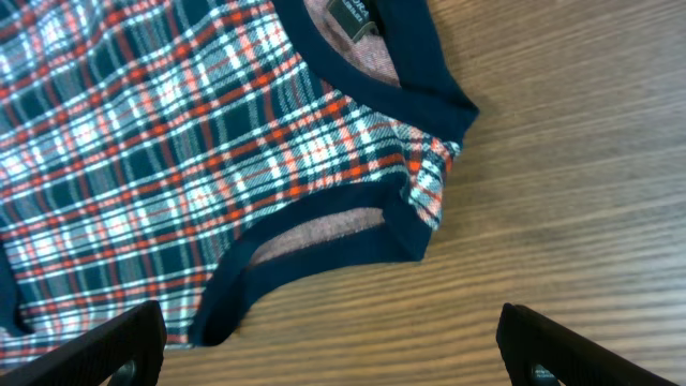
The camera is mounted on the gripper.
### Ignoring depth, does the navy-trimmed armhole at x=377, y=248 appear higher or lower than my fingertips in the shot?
higher

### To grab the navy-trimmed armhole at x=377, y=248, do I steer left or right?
right

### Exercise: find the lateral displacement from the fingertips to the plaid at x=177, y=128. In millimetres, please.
left: 112 millimetres

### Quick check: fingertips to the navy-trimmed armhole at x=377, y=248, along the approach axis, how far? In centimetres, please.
10.5 centimetres

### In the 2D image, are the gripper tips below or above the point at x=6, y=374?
above

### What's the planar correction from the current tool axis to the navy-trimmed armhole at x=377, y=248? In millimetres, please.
right: 22 millimetres; down: 47 millimetres

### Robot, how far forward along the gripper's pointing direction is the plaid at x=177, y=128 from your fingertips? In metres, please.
0.162 metres

